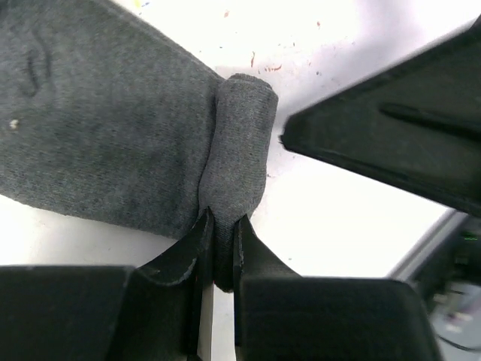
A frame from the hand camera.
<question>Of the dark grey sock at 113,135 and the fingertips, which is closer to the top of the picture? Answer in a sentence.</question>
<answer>The dark grey sock at 113,135 is nearer the top of the picture than the fingertips.</answer>
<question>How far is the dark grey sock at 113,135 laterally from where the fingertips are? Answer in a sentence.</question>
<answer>To be in line with the dark grey sock at 113,135, the fingertips should slide 2.0 inches to the left.</answer>
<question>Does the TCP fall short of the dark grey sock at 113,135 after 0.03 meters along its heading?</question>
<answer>no</answer>
